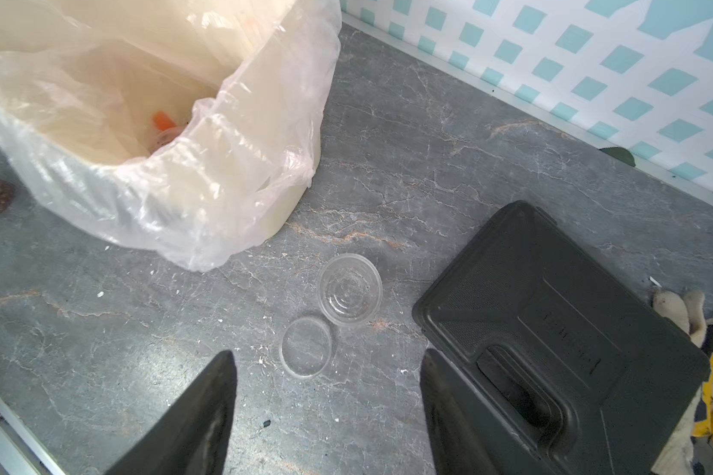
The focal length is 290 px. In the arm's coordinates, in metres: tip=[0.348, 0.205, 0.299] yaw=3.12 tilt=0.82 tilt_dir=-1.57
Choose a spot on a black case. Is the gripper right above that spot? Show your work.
Black case: pixel (548, 316)
Spot straight below the gripper: (335, 337)
Offset right in the picture ≈ 0.225 m
Offset up in the picture ≈ 0.025 m
Picture right, in the arm's axes = (cos(yaw), sin(yaw)) = (cos(3.12), sin(3.12)) = (-1.000, 0.022)
Picture up, in the arm's axes = (-sin(yaw), cos(yaw)) = (-0.022, -1.000)
Move = offset right × picture right + offset up × picture up = 0.225 × (-1.000, 0.022) + 0.025 × (-0.022, -1.000) = (-0.226, -0.020) m
Target = tip + move = (0.348, 0.205) + (-0.226, -0.020) = (0.122, 0.185) m
Distance to move = √((-0.226)² + (-0.020)²) = 0.227 m
Lined up (within 0.02 m)? 0.227 ≥ 0.02, so no
